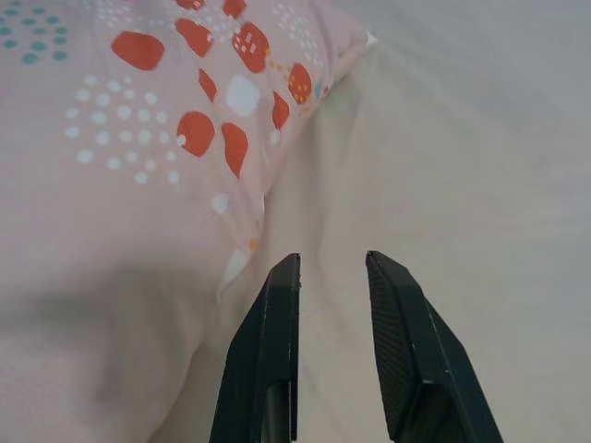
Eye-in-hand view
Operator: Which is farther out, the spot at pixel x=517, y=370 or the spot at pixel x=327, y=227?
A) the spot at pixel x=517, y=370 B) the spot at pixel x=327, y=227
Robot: B)
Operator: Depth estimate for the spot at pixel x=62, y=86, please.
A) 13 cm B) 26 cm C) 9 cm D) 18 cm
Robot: D)
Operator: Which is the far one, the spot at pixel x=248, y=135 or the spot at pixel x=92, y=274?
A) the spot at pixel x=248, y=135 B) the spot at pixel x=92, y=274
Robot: A)
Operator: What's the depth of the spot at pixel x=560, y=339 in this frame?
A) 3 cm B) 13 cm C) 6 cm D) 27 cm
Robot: D)
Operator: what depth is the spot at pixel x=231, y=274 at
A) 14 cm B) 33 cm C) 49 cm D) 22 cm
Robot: D)
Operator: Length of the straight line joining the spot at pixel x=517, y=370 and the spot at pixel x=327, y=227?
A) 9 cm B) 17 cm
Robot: B)
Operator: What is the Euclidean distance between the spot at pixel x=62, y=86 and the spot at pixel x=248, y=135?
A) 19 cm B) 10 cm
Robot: B)
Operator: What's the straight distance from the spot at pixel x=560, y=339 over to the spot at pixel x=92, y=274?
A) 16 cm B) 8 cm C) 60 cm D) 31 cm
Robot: D)
